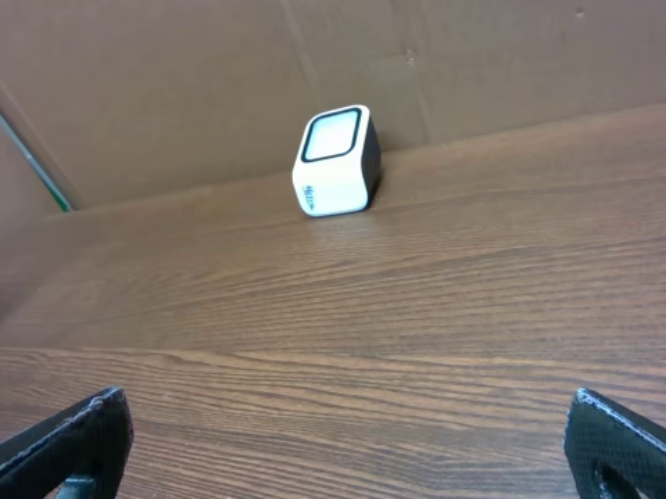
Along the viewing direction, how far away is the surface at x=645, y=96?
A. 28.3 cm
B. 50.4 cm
B. 50.4 cm

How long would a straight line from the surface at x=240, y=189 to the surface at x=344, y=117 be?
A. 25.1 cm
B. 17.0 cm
A. 25.1 cm

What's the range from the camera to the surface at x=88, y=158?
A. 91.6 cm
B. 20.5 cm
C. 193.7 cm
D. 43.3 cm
A. 91.6 cm

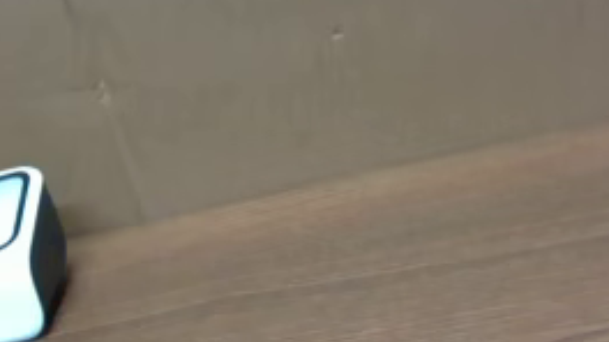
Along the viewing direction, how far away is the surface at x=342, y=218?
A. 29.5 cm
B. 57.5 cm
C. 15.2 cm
B. 57.5 cm

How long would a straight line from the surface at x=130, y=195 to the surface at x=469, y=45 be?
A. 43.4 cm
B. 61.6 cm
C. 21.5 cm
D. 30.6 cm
D. 30.6 cm

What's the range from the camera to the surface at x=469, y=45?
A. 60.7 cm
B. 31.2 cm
A. 60.7 cm

